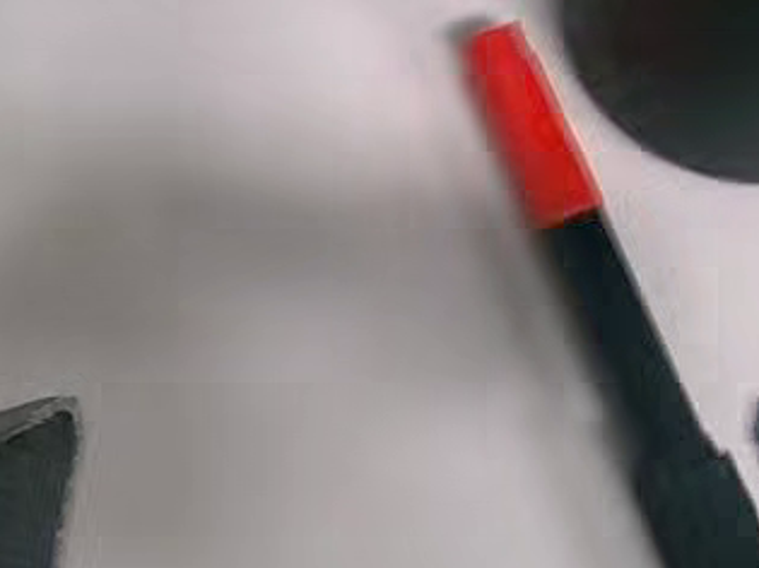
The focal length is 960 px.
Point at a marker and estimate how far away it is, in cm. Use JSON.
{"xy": [699, 554], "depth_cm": 13.3}
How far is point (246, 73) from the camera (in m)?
0.153
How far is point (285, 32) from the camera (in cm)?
15.5
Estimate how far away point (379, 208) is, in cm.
15.0
